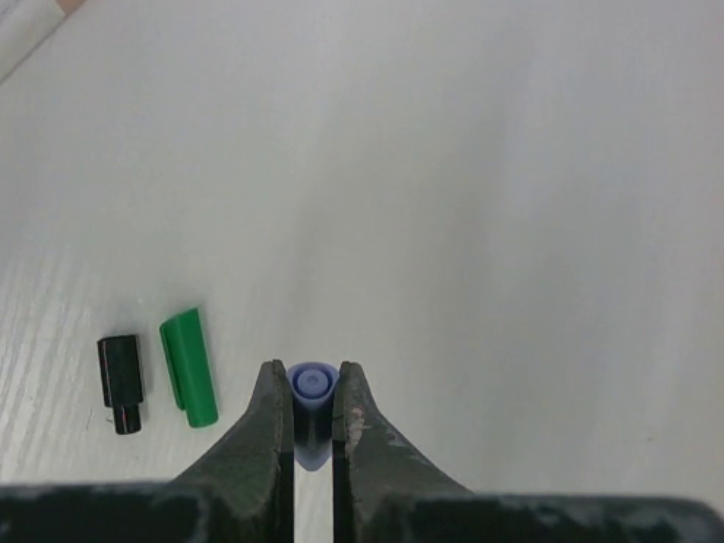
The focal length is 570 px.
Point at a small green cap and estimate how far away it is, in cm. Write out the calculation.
Position in the image: (182, 332)
Edge pixels: (178, 315), (200, 427)
Apparent size = √((200 − 178)² + (427 − 315)²) = 114 px
Actual size ≈ 4.0 cm
Distance = focal length × actual size / apparent size = 570 × 4.0 / 114 = 20.0 cm
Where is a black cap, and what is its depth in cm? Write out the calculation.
Position in the image: (120, 369)
Edge pixels: (116, 338), (128, 433)
Apparent size = √((128 − 116)² + (433 − 338)²) = 96 px
Actual size ≈ 3.4 cm
Distance = focal length × actual size / apparent size = 570 × 3.4 / 96 = 20.2 cm
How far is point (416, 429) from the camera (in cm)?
22.8
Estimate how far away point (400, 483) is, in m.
0.075
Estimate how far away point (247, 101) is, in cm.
20.7
